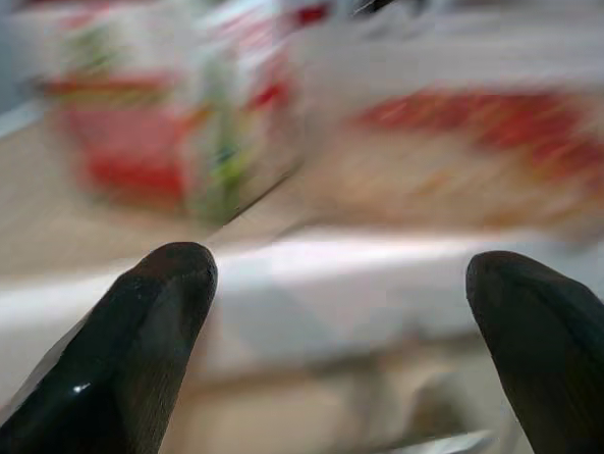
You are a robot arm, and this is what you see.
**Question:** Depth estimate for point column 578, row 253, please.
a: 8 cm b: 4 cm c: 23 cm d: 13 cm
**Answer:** d

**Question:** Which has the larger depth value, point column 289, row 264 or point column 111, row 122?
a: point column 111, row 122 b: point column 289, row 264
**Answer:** a

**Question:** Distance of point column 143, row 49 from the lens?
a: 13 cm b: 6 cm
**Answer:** a

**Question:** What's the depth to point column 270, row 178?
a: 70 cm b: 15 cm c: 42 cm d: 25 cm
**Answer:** b

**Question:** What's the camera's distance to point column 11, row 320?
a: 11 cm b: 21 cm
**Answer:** a

